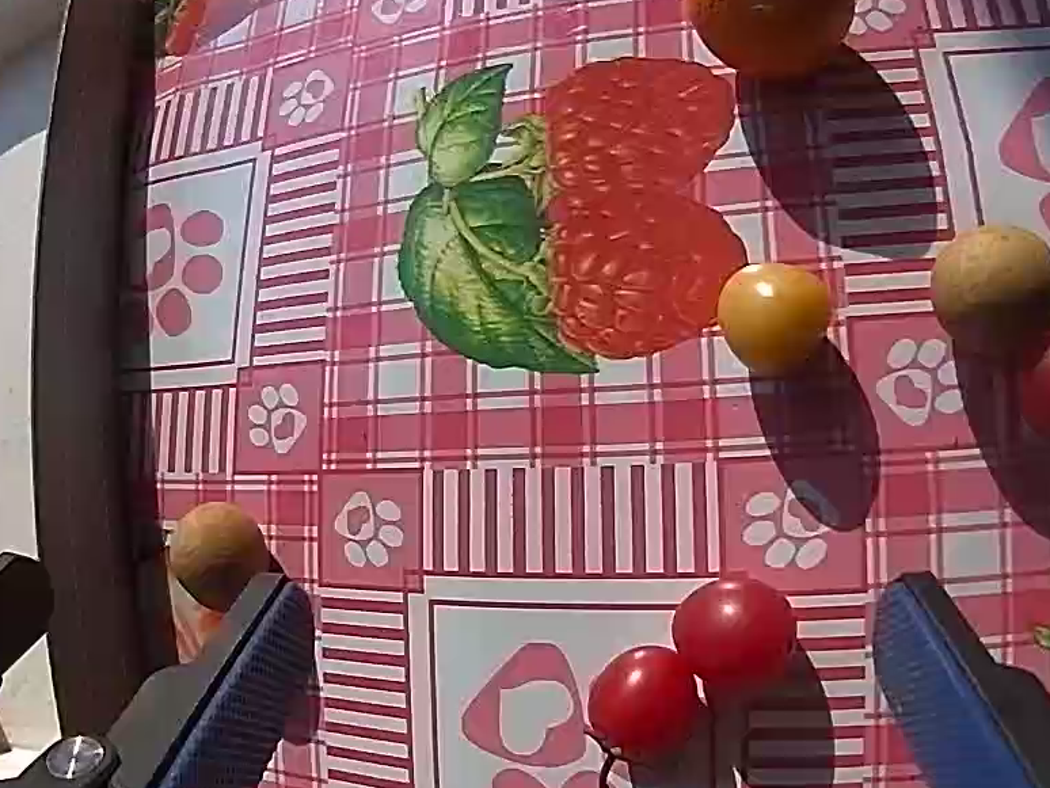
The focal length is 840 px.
- If this photo were flipped horizontally, left to right, would the yellow tomato at (775, 318) be on the right or left side of the longan?
- Right.
- Imagine a barrier running down the left edge of the frame. Which would be nearer to it sideways, the longan or the yellow tomato at (775, 318)?
- The yellow tomato.
